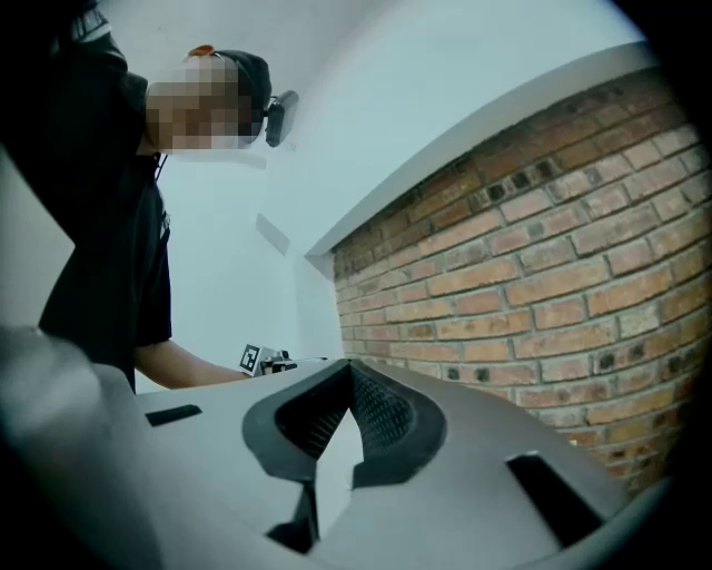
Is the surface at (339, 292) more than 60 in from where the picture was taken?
No
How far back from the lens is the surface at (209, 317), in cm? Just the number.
62.0
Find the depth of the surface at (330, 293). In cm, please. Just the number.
84.5
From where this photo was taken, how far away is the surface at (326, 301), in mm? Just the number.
821
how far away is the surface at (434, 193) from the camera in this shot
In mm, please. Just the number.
438
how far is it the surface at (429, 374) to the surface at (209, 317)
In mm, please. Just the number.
908
